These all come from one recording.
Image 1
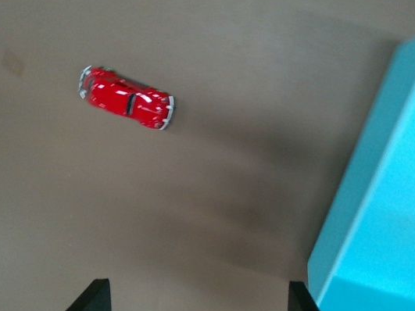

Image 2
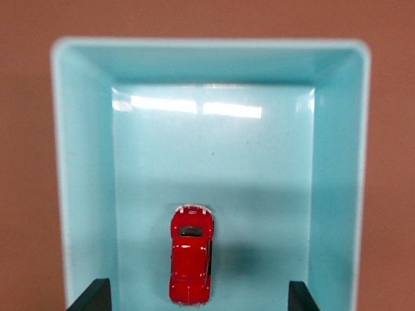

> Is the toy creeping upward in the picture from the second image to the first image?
yes
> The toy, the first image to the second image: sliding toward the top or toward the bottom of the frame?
toward the bottom
